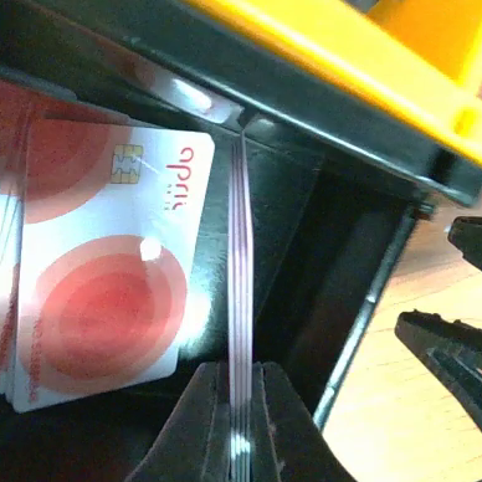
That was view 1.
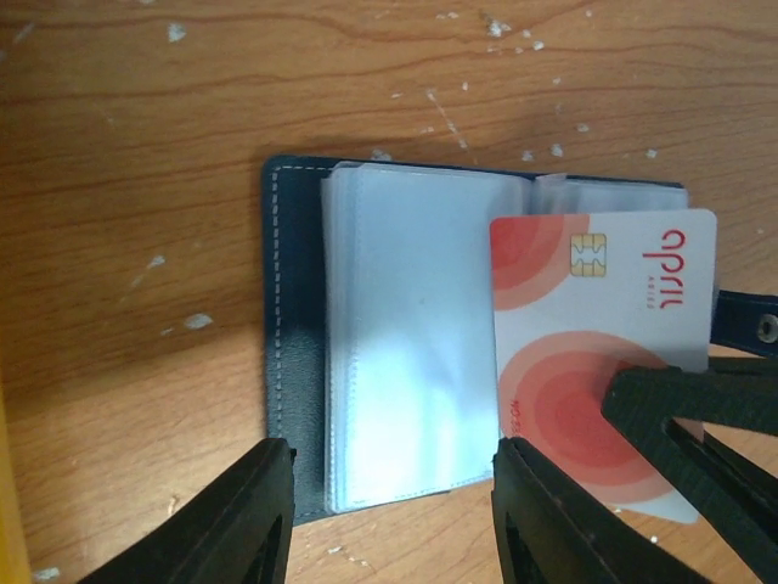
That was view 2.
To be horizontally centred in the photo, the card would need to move left.
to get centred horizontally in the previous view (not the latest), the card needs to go right.
